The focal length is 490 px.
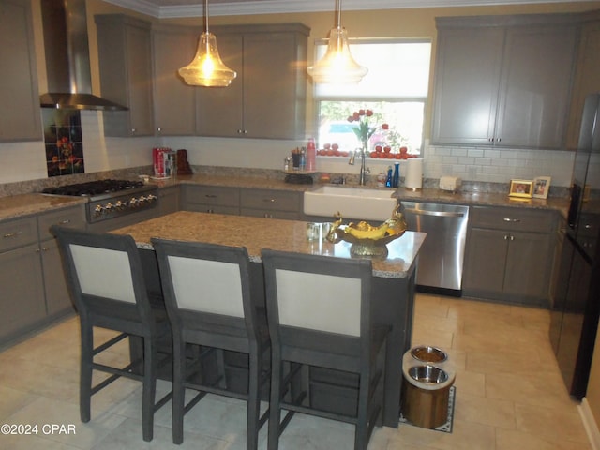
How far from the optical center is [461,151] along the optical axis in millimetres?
4723

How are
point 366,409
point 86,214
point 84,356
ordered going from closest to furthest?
point 366,409 → point 84,356 → point 86,214

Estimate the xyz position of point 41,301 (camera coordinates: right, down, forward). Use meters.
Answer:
(-1.91, 0.57, 3.59)

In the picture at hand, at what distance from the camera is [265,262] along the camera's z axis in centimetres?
198

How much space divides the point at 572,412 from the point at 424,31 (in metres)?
3.49

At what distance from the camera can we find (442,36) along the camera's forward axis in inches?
170

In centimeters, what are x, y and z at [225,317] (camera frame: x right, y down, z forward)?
(-33, 41, 218)

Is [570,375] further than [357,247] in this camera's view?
Yes

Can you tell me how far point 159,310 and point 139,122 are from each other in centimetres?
293

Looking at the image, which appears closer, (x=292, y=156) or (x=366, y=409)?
(x=366, y=409)

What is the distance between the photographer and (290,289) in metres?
2.00

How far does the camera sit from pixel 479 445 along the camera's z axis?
247 cm

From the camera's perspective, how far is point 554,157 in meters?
4.47

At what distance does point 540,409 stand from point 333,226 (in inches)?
63.7

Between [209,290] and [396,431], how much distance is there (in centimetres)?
128

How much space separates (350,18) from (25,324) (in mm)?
3962

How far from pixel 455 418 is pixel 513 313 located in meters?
1.77

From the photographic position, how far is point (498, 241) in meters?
4.22

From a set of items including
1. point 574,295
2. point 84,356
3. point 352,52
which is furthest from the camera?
point 352,52

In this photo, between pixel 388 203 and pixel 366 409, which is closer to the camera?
pixel 366 409

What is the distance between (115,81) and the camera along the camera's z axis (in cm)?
468

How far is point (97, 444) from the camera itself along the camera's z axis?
242 centimetres

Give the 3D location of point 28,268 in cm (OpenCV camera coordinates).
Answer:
(-193, 31, 345)
